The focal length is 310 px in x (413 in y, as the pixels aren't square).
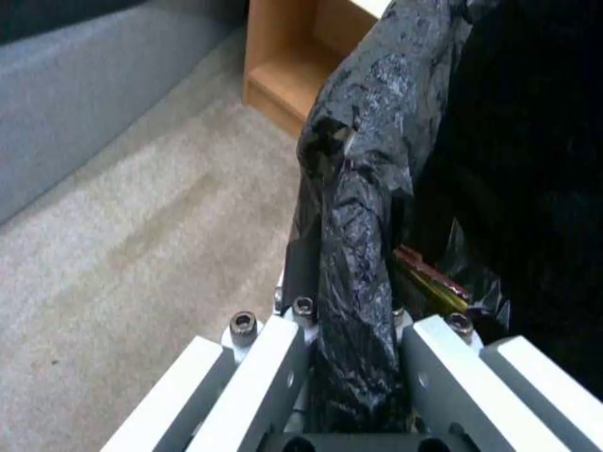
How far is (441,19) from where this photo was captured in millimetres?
128

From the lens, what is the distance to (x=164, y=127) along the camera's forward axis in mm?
670

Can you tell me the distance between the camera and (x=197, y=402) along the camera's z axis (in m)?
0.073

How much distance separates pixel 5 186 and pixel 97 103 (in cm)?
16.9

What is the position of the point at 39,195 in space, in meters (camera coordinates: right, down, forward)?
(-0.445, -0.041, 0.510)

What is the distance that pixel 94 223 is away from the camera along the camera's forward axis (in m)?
0.517

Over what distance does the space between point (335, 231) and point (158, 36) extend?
685mm

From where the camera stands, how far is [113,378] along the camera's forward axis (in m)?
0.411

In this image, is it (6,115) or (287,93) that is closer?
(6,115)

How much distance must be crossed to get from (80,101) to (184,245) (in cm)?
25.1

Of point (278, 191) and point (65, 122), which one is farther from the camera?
point (278, 191)

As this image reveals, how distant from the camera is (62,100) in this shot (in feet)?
1.594

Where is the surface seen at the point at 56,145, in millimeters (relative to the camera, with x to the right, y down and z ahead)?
(-412, -103, 506)

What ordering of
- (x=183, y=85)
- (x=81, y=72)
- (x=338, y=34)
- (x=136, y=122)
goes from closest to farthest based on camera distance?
(x=81, y=72) → (x=136, y=122) → (x=183, y=85) → (x=338, y=34)

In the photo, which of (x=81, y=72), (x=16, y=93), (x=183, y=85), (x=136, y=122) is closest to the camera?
(x=16, y=93)

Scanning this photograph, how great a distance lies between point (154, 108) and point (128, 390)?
0.472m

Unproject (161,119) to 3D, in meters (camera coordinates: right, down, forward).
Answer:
(-0.316, -0.181, 0.679)

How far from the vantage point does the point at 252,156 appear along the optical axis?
0.694m

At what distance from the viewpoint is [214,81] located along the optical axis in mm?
797

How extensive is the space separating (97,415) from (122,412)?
2.9 centimetres

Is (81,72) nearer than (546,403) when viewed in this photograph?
No

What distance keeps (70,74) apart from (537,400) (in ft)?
2.059

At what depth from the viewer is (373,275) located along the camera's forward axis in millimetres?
88
